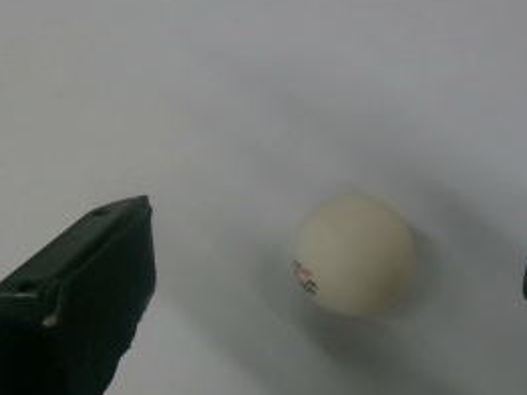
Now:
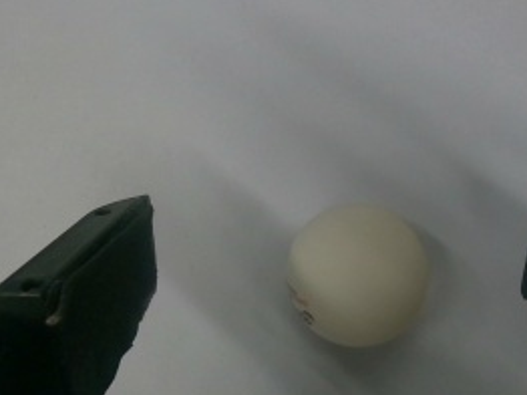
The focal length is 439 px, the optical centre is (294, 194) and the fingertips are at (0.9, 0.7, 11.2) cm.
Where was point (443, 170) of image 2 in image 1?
[433, 172]
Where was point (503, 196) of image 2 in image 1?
[495, 197]
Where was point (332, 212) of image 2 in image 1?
[330, 202]
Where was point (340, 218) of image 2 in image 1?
[338, 206]
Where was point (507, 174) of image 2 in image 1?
[494, 177]
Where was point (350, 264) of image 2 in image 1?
[348, 240]
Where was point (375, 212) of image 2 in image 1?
[368, 201]
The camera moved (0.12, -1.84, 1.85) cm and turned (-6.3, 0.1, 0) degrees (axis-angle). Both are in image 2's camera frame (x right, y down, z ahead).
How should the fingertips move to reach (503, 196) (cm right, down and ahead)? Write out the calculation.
In image 1: (495, 197)
Lens distortion: small
Without the rotation = (495, 197) rotated by (6.3, -0.1, 0) degrees = (495, 149)
Shift in y = 149 - 196 = -47 px
Pixels from centre = 149 - 194 = -45 px
Depth = (focal length * move down - pixels from centre * move ahead) / shift = (439 * (-1.84) - (-45) * 1.85) / (-47) = (-807.76 - (-83.25)) / (-47) = -724.51 / (-47) = 15.4 cm
Right of the camera = (x - centre x) * depth / focal length = (503 - 294) * 15.4 / 439 = 7.3 cm
Down from the camera = (y - centre y) * depth / focal length = (196 - 194) * 15.4 / 439 = 0.1 cm
Offset = (right, down, depth) - fingertips = (7.3, 0.1, 15.4) - (0.9, 0.7, 11.2) = (6.4, -0.6, 4.2) cm
Would the fingertips close on that exact spot? no
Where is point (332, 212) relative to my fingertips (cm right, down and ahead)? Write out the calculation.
In image 1: (330, 202)
Lens distortion: small
Without the rotation = (330, 202) rotated by (6.3, -0.1, 0) degrees = (329, 154)
Shift in y = 154 - 212 = -58 px
Pixels from centre = 154 - 194 = -40 px
Depth = (focal length * move down - pixels from centre * move ahead) / shift = (439 * (-1.84) - (-40) * 1.85) / (-58) = (-807.76 - (-74)) / (-58) = -733.76 / (-58) = 12.7 cm
Right of the camera = (x - centre x) * depth / focal length = (332 - 294) * 12.7 / 439 = 1.1 cm
Down from the camera = (y - centre y) * depth / focal length = (212 - 194) * 12.7 / 439 = 0.5 cm
Offset = (right, down, depth) - fingertips = (1.1, 0.5, 12.7) - (0.9, 0.7, 11.2) = (0.2, -0.2, 1.5) cm
Would the fingertips close on that exact spot? maybe
